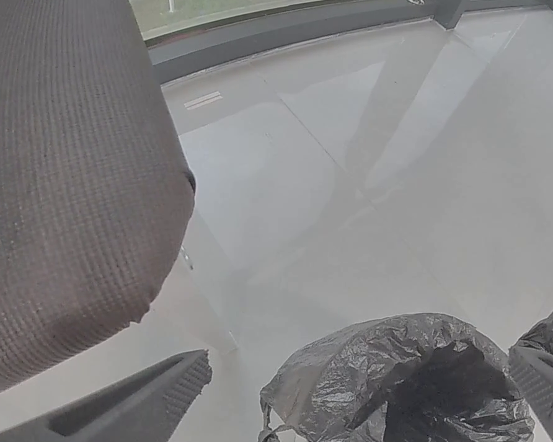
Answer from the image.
Which is at less depth: the spot at (457, 210) or the spot at (418, 5)?
Answer:
spot at (457, 210)
Camera distance of the spot at (227, 420), in centimeters? Leave out the unit.
Answer:
41.4
What is the depth separation between the spot at (449, 396) and the spot at (238, 358), the farther of the two, in centimeters? Leave out the unit.
Answer:
16.7
how far apart the spot at (238, 358) and the spot at (449, 396)
Use centimeters. Leave out the unit.
Answer:
28.8
Distance of the spot at (350, 338) from the lens, in centimeters? Leave out the unit.
Answer:
27.3
How far from the camera would you say the spot at (465, 400) is, in centimeters? Leave out the unit.
Answer:
27.2
